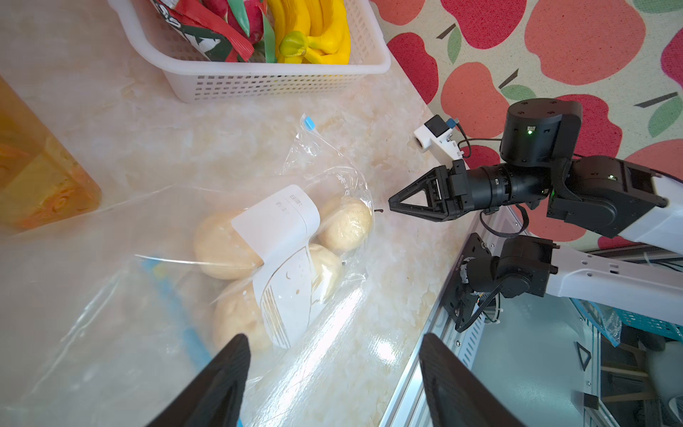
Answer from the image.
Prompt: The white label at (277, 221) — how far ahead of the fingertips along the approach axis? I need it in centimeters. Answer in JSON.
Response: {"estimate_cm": 11.4}

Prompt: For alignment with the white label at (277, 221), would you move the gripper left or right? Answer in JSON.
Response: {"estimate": "left"}

